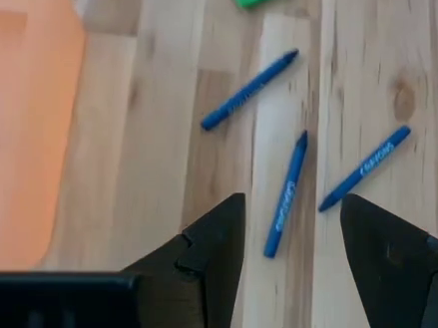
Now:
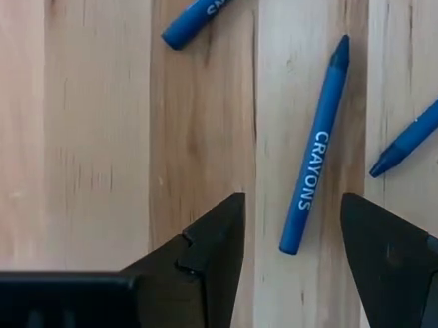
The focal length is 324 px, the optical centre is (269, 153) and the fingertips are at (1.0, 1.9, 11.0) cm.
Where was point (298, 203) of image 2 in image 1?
[276, 223]
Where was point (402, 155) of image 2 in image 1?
[336, 199]
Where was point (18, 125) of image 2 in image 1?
[100, 171]
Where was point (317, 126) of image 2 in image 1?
[289, 178]
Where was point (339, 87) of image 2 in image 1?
[301, 158]
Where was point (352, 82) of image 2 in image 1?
[308, 157]
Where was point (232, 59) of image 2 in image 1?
[240, 139]
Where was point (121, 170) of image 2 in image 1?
[164, 202]
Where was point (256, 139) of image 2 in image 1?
[252, 187]
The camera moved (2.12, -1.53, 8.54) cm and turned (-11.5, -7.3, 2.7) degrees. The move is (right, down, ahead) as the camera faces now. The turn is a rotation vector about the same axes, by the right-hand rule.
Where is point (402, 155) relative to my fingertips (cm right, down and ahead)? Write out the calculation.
In image 1: (336, 199)
Lens distortion: small
Corrected for the turn = (336, 199) rotated by (11.5, 7.3, -2.7) degrees = (381, 130)
Parallax in y = 130 - 155 = -25 px
Pixels from centre = 130 - 153 = -23 px
Depth = (focal length * move down - pixels from centre * move ahead) / parallax = (324 * (-1.53) - (-23) * 8.54) / (-25) = (-495.72 - (-196.42)) / (-25) = -299.3 / (-25) = 12.0 cm
Right of the camera = (x - centre x) * depth / focal length = (402 - 269) * 12.0 / 324 = 4.9 cm
Down from the camera = (y - centre y) * depth / focal length = (155 - 153) * 12.0 / 324 = 0.1 cm
From the fingertips = (right, down, depth) - fingertips = (4.9, 0.1, 12.0) - (1.0, 1.9, 11.0) = (3.9, -1.8, 1.0) cm
Between the fingers? no
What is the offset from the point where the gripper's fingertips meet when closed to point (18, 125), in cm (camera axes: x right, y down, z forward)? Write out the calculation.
In image 1: (100, 171)
Lens distortion: small
Corrected for the turn = (100, 171) rotated by (11.5, 7.3, -2.7) degrees = (148, 113)
Parallax in x = 148 - 18 = 130 px
Pixels from centre = 148 - 269 = -121 px
Depth = (focal length * move right - pixels from centre * move ahead) / parallax = (324 * 2.12 - (-121) * 8.54) / 130 = (686.88 - (-1033.34)) / 130 = 1720.22 / 130 = 13.2 cm
Right of the camera: about -10.4 cm
Down from the camera: about -1.2 cm
From the fingertips = (right, down, depth) - fingertips = (-10.4, -1.2, 13.2) - (1.0, 1.9, 11.0) = (-11.4, -3.1, 2.2) cm
Between the fingers? no
